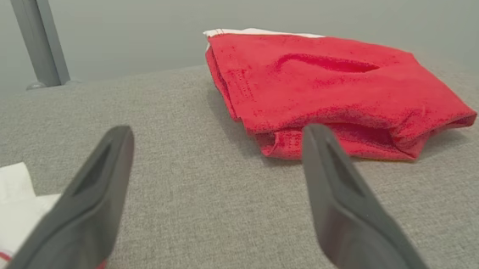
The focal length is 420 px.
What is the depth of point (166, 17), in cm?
71.1
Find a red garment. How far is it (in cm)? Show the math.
Pixel: (295, 81)
Edges: (218, 89), (475, 115)
Apparent span = sqrt((475 - 218)**2 + (115 - 89)**2) = 258 px
Actual span ~ 17.5 cm
Depth = focal length * actual span / apparent span = 420 * 17.5 / 258 = 28.5 cm
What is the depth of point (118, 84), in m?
0.420
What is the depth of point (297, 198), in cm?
24.8
